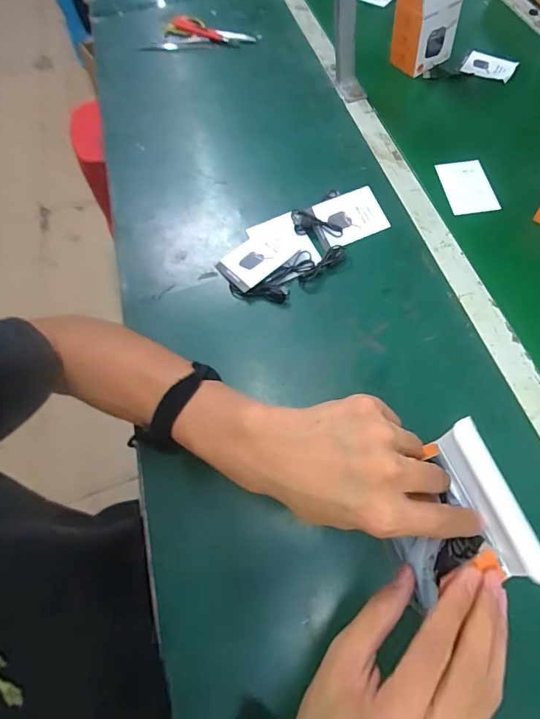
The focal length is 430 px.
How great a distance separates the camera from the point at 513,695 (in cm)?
38.4

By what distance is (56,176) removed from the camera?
1.627 metres

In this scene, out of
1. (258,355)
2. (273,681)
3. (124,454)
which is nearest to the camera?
(273,681)

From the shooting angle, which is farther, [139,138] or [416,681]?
[139,138]

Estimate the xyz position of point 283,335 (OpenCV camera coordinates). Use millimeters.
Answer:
(20, -34, 517)

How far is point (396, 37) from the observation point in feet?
1.955

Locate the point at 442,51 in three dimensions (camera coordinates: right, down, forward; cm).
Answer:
(30.1, -54.2, 62.3)

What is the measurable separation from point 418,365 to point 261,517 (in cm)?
22.3

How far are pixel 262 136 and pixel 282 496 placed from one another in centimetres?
53.1

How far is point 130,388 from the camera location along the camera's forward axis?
373 mm

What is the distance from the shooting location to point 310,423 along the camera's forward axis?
30.1 centimetres

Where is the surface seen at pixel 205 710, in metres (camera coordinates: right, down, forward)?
(-0.043, 0.270, 0.420)

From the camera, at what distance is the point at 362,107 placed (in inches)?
24.24

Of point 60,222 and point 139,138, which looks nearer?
point 139,138

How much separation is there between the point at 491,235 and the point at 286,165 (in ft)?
1.024

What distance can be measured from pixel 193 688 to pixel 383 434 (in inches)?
11.49

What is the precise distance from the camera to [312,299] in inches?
20.40

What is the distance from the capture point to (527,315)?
52.1 centimetres

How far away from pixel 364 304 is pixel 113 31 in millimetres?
732

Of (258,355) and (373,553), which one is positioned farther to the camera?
(258,355)

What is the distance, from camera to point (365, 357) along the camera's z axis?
1.601 feet

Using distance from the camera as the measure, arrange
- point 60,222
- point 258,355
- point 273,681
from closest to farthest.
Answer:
point 273,681, point 258,355, point 60,222

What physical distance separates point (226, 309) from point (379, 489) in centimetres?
32.5
